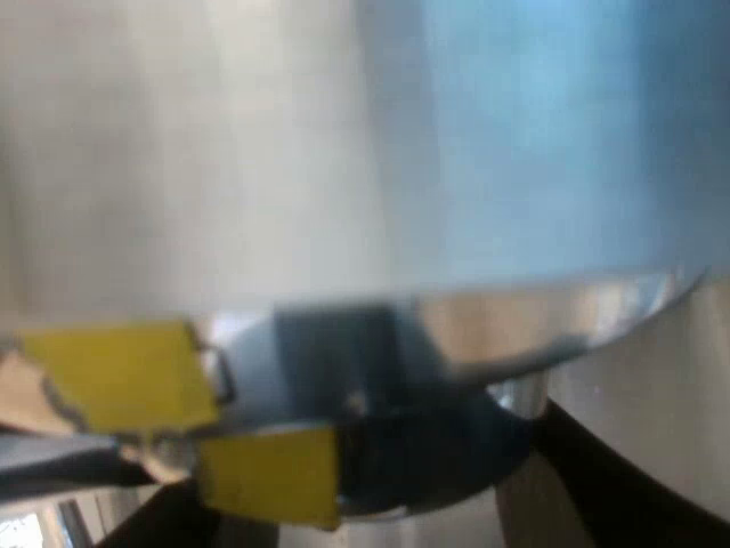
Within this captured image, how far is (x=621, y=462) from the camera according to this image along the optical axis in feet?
0.279

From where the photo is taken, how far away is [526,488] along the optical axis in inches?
4.04

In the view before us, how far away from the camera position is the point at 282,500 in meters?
0.081

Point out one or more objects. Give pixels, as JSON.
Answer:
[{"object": "machine", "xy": [365, 171]}]

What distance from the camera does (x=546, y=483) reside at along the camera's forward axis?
0.092m

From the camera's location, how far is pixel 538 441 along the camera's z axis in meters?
0.094
